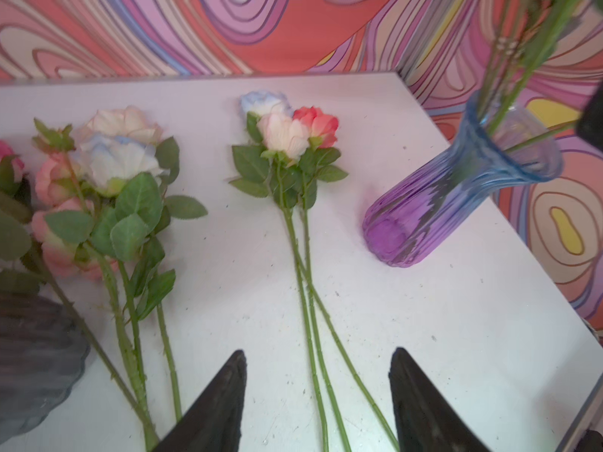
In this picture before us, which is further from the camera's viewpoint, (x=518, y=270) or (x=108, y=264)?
(x=518, y=270)

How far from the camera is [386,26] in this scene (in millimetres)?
563

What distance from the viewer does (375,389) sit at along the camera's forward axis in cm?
30.1

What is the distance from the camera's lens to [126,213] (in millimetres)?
251

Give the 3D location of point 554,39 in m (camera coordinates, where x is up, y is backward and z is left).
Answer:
(0.143, -0.191, -0.208)

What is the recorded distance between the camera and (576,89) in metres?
0.405

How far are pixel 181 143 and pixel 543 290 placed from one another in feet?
2.190

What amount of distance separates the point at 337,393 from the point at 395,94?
0.603 m

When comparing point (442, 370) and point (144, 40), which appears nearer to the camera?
point (442, 370)

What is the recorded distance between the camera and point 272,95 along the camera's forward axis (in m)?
0.393

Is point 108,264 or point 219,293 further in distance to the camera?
point 219,293

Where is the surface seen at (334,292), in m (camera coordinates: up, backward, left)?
(-0.084, -0.342, -0.046)

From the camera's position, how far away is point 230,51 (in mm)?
476

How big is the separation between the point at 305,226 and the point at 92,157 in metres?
0.242

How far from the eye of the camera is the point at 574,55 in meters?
0.397

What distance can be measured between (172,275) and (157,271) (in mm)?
16

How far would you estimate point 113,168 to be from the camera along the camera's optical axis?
0.248 metres
